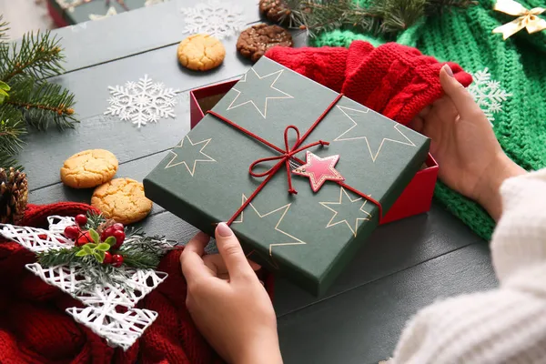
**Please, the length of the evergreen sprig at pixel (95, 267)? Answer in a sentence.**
That's around 136 millimetres.

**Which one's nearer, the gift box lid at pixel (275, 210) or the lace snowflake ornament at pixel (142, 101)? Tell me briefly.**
The gift box lid, by the look of it.

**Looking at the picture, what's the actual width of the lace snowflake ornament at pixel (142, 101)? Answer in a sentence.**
That'd be about 83 millimetres.

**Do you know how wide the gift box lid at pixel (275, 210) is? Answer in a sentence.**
It measures about 265 millimetres.

